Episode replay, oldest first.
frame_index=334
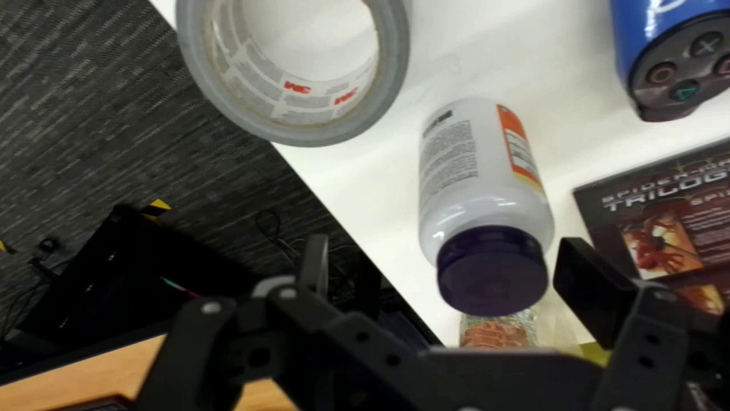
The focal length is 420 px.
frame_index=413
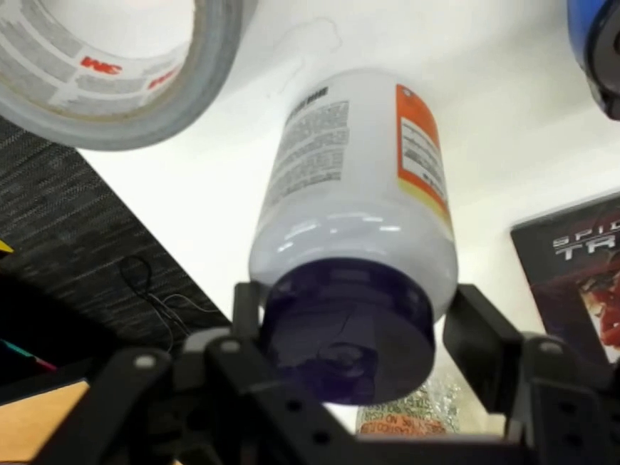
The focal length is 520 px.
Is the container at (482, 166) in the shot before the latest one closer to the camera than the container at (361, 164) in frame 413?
No
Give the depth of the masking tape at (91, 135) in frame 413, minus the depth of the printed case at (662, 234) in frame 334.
-5.2cm
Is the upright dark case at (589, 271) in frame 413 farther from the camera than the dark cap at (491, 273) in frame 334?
Yes
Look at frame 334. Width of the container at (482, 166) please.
5.7cm
